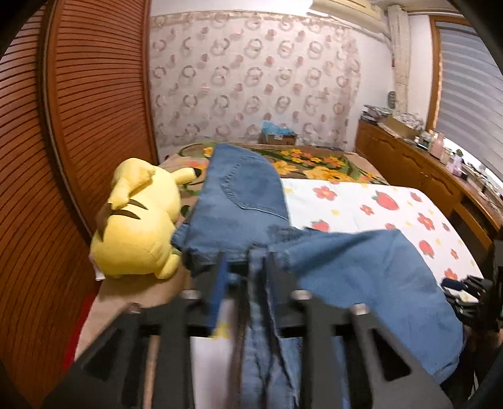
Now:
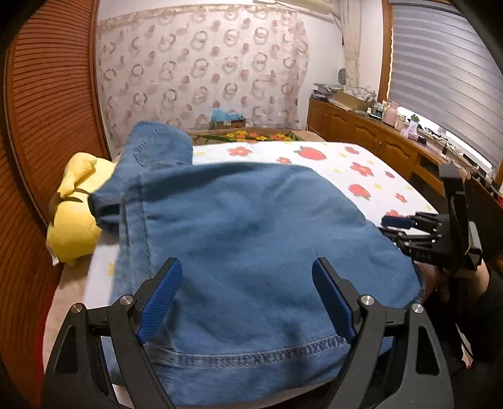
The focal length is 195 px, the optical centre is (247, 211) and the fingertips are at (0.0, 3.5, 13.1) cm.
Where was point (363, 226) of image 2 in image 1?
[435, 293]
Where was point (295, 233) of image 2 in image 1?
[395, 303]
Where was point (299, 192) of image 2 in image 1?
[397, 261]
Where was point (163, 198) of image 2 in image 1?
[303, 276]
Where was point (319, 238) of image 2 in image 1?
[409, 306]
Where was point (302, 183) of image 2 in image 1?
[399, 251]
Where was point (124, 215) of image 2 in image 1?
[261, 295]
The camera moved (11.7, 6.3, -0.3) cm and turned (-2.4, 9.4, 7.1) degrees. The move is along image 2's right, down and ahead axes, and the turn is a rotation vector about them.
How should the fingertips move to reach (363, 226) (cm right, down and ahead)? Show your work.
Match in image 1: (435, 293)
Lens distortion: too large to triangulate
Depth by eye ≈ 22.1 cm
Right of the camera ≈ 15.2 cm
Down from the camera ≈ 1.9 cm
Offset = (right, down, depth) − fingertips = (15.2, 1.9, 22.1) − (0.0, 3.5, 13.1) = (15.2, -1.6, 9.0) cm
If I closed now, would that point be between the fingertips? no
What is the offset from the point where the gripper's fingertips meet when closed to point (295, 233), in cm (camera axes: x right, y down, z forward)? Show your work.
Match in image 1: (395, 303)
Lens distortion: too large to triangulate
Depth by eye ≈ 20.9 cm
Right of the camera ≈ 5.3 cm
Down from the camera ≈ 2.4 cm
Offset = (right, down, depth) − fingertips = (5.3, 2.4, 20.9) − (0.0, 3.5, 13.1) = (5.3, -1.1, 7.8) cm
If I closed now, would that point be between the fingertips? no
